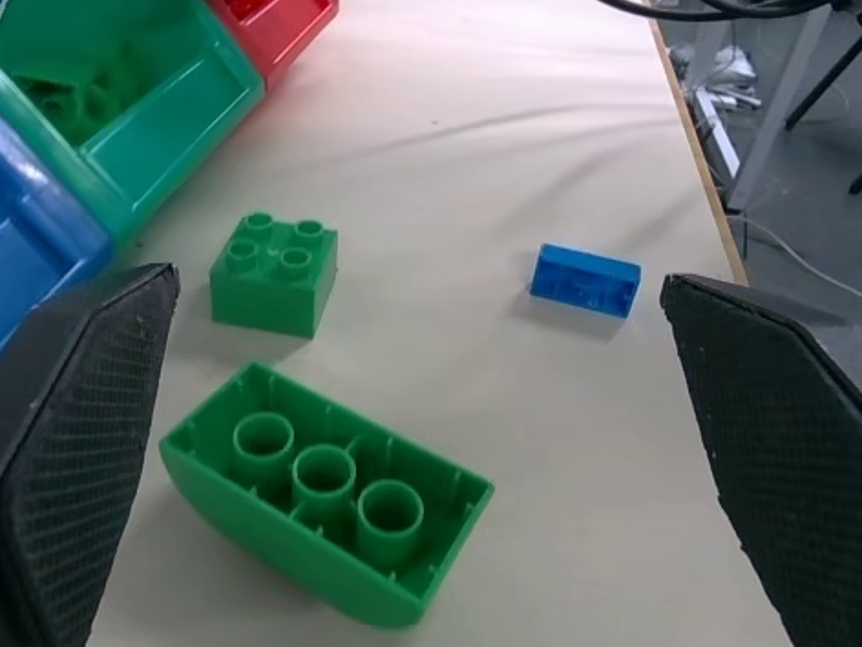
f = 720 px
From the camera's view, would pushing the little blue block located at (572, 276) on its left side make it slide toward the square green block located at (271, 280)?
no
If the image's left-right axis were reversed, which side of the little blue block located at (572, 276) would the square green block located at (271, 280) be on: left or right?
right
